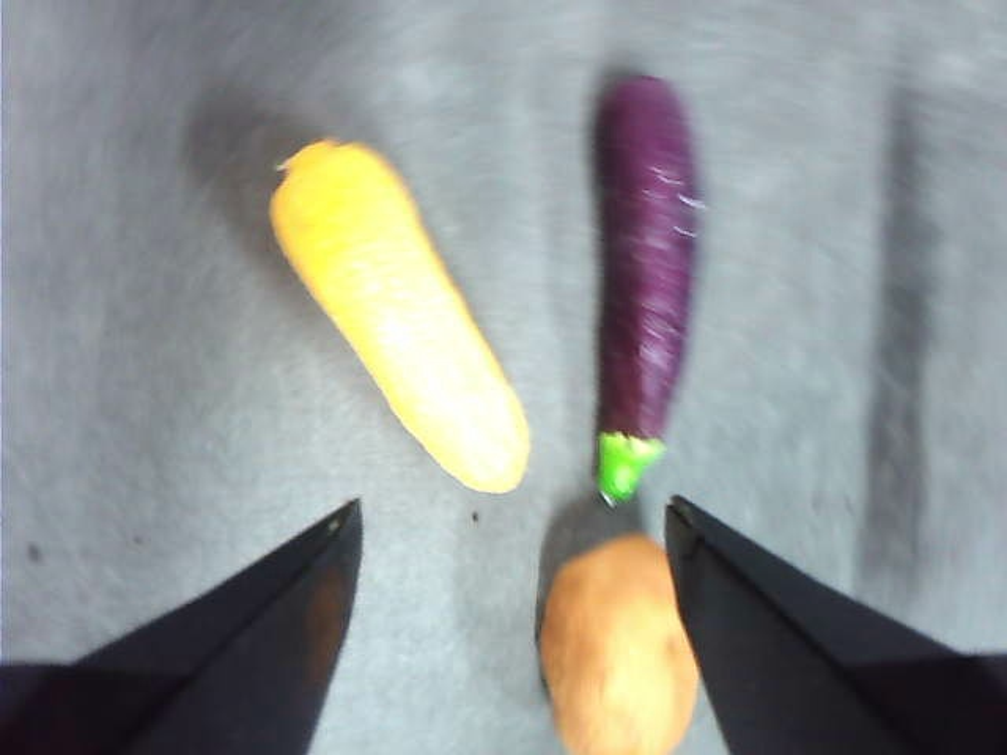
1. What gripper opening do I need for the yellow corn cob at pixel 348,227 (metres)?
0.041 m
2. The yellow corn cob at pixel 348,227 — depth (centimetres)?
22.8 cm
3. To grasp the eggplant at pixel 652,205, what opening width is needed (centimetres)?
3.6 cm
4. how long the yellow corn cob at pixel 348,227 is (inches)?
5.3 in
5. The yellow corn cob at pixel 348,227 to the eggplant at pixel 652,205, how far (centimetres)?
12.2 cm
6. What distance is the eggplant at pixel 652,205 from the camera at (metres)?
0.282 m
